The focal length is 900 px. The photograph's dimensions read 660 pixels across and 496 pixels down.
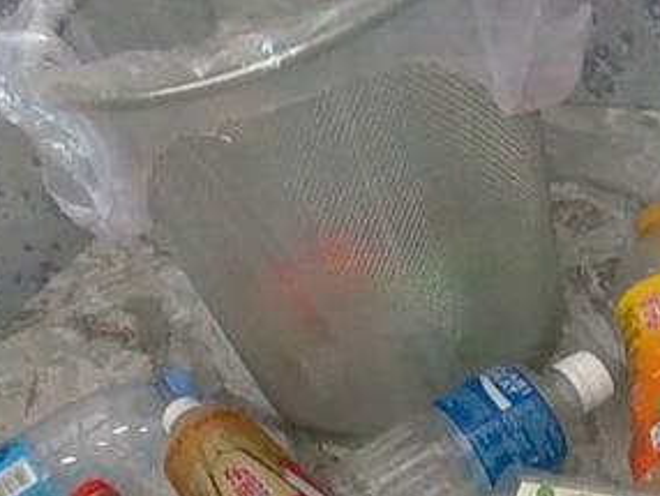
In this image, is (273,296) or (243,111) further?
(273,296)

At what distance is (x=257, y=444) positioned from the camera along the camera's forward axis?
510 millimetres

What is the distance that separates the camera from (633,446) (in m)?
0.459

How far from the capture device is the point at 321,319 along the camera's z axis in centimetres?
48.8

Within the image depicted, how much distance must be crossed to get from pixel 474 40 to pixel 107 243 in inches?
21.18

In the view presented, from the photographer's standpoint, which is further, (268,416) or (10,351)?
(10,351)

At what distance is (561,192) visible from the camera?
697 millimetres

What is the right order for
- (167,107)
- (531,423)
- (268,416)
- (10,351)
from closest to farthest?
1. (167,107)
2. (531,423)
3. (268,416)
4. (10,351)

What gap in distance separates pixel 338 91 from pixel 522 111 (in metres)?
0.112

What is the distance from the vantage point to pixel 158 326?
72.8 cm

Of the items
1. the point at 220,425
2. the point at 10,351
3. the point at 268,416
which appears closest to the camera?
the point at 220,425

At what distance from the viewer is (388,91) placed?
15.58 inches

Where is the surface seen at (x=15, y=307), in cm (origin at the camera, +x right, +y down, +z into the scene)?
(-32.0, 6.0, 88.2)

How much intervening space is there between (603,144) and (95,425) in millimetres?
437

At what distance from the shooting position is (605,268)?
62.2cm

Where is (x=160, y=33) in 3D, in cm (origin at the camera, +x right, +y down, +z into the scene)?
(-10.7, -13.4, 56.4)

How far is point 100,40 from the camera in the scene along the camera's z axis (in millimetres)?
523

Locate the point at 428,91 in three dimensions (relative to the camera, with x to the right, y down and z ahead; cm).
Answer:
(4.1, -6.7, 40.6)

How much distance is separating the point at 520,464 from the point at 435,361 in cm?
7.6

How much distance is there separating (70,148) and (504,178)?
22.0 centimetres

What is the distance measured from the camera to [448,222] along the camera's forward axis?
45.8cm

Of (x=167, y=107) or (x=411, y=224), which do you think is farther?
(x=411, y=224)

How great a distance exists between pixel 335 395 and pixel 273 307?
7.8 cm
